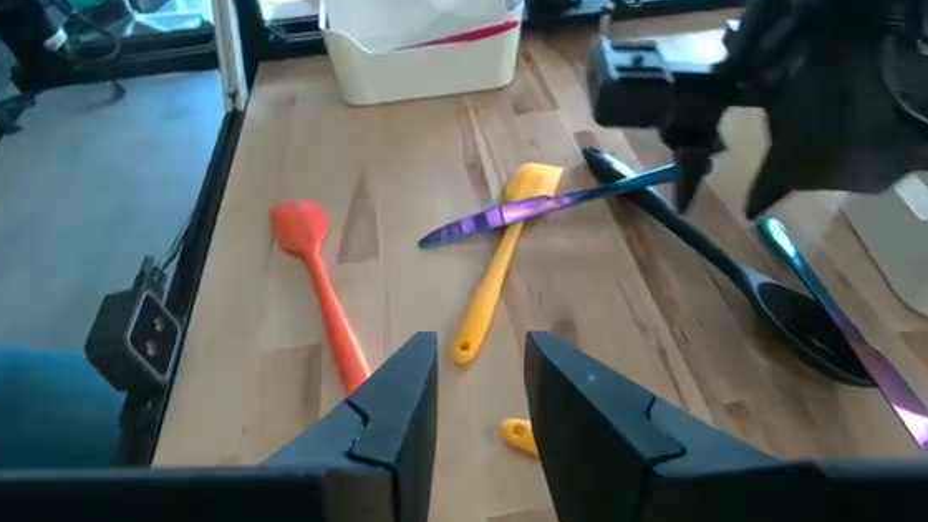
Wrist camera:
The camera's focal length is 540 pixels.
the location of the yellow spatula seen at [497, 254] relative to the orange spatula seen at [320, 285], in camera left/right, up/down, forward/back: 5 inches to the right, 1 inch up and 0 inches forward
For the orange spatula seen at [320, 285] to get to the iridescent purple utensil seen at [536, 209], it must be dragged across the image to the right.
